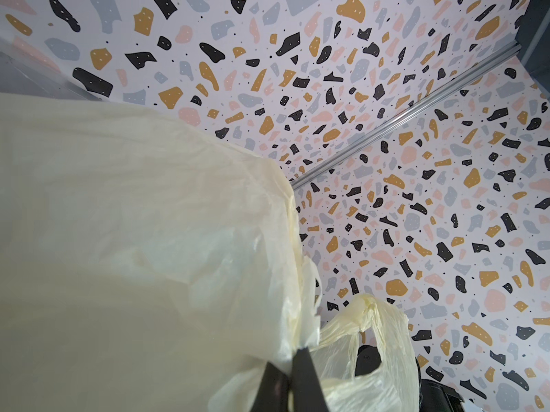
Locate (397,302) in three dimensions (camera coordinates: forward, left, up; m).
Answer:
(0.734, -0.416, -0.306)

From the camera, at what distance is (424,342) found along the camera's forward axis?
67.6 centimetres

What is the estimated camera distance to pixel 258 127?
67.4 cm

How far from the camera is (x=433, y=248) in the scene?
723 mm

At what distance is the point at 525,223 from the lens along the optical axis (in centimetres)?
63.3

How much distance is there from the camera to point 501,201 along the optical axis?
0.67 meters

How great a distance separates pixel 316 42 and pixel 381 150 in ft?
1.57

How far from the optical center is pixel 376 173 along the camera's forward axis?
85.1cm

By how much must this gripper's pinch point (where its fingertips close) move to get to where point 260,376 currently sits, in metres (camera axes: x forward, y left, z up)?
(0.009, 0.013, -0.015)

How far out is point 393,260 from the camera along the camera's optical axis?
0.77 m

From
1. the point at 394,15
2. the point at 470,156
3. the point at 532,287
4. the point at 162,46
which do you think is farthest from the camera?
the point at 470,156

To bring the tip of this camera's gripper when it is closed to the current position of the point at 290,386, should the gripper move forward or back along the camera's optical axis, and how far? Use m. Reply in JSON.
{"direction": "back", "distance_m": 0.019}

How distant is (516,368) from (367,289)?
16.97 inches

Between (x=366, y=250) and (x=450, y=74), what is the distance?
0.62 metres

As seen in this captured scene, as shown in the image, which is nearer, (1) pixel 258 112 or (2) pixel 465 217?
(1) pixel 258 112

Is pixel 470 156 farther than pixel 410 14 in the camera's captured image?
Yes

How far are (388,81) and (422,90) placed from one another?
0.18m

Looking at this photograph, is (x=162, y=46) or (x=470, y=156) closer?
(x=162, y=46)

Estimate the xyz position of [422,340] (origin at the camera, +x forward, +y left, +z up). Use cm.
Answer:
(67.8, -47.2, -40.2)

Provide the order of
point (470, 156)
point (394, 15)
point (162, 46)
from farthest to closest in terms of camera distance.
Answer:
point (470, 156) > point (394, 15) > point (162, 46)

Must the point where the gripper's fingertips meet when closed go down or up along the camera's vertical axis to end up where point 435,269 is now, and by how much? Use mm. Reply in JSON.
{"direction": "down", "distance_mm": 139}

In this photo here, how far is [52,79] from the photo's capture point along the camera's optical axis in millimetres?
406

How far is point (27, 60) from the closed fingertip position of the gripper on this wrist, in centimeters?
54.3

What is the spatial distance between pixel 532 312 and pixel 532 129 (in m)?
0.52

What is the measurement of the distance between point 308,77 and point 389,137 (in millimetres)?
439

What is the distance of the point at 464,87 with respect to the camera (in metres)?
0.76

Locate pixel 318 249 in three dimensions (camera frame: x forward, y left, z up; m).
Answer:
(0.894, -0.174, -0.162)
